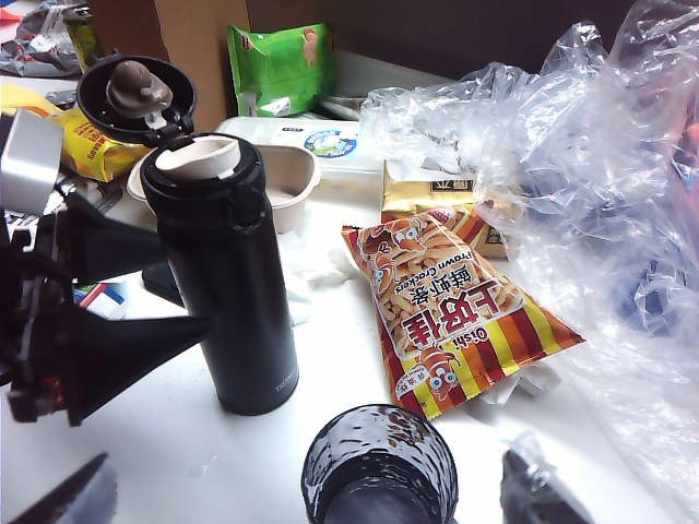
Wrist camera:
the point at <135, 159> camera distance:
55.1cm
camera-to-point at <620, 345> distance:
33.3cm
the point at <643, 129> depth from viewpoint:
32.6cm
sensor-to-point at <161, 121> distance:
27.5cm
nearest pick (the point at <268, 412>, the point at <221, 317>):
the point at <221, 317>
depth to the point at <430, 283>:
38.3cm
